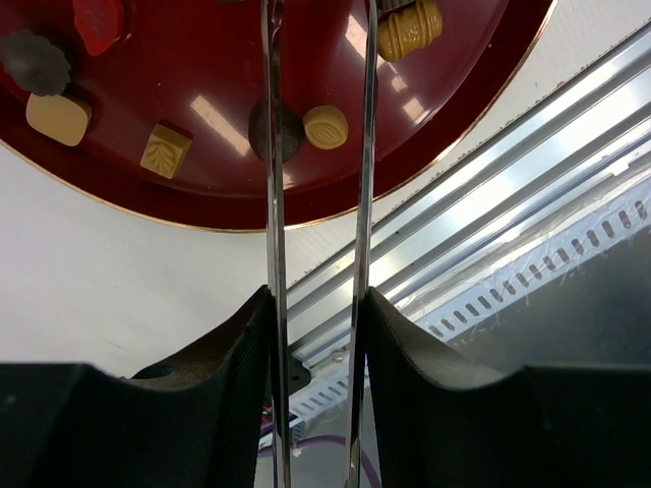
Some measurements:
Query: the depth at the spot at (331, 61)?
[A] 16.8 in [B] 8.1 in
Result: B
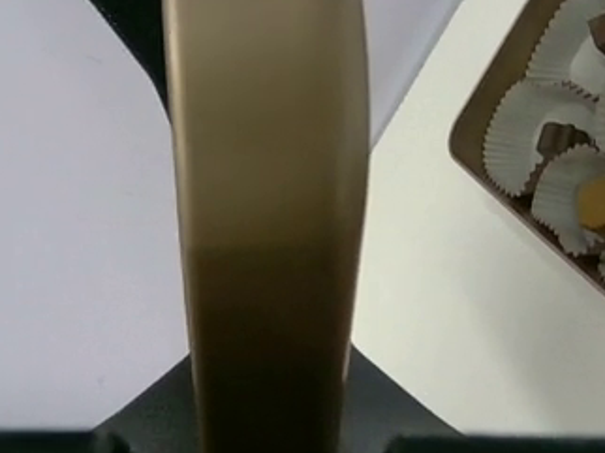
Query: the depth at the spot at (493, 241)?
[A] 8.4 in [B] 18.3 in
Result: B
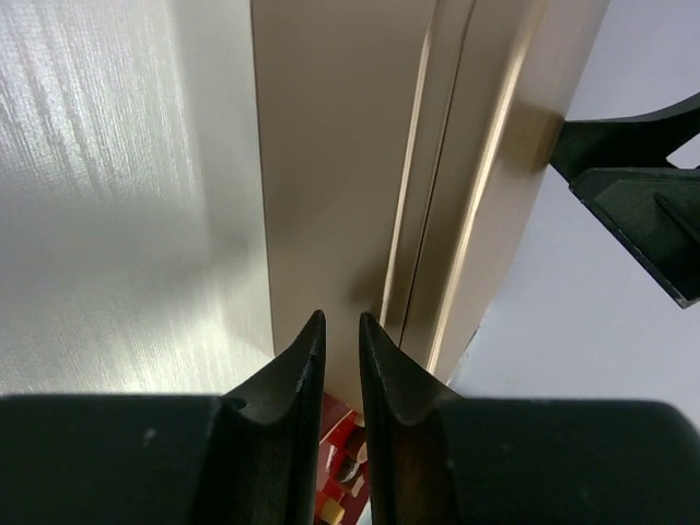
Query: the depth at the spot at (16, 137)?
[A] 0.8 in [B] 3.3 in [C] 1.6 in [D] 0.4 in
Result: B
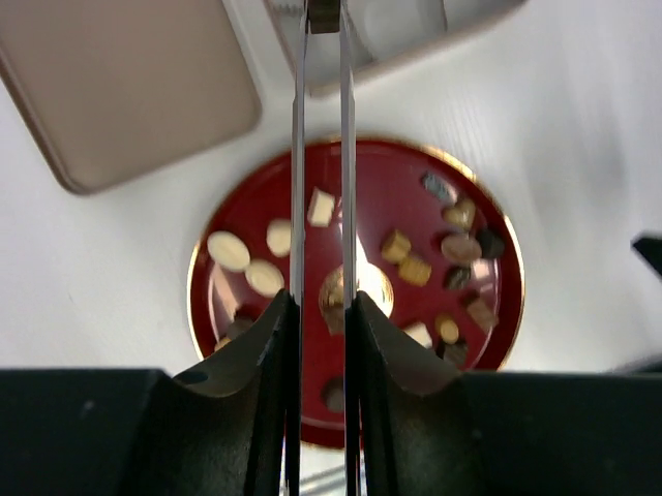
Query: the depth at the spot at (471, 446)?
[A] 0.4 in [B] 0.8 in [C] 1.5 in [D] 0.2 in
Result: C
